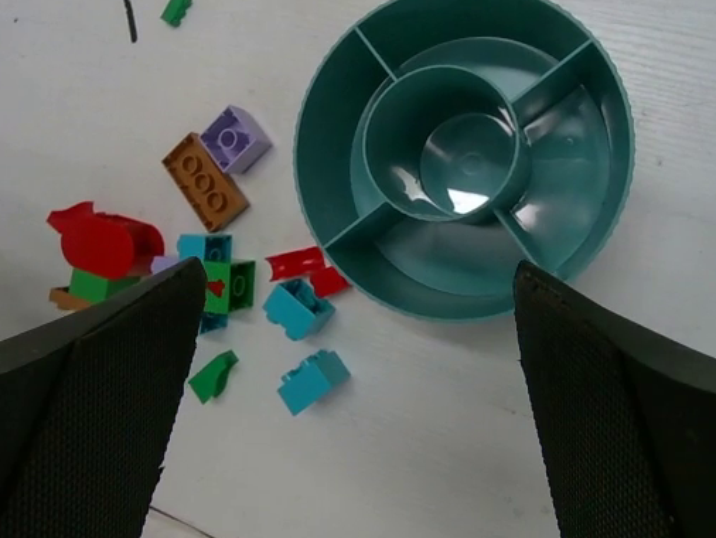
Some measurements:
Taking the teal bowl near (467, 142) as the fixed target, in which direction, right or left, must the purple brick near (234, 139) travel within the frame?
=> Right.
Which side of the block near (208, 189) is the teal bowl near (467, 142) on in the image, left or right?
=> Right.
width of the block near (208, 189) more than 1.8 centimetres?
=> Yes.
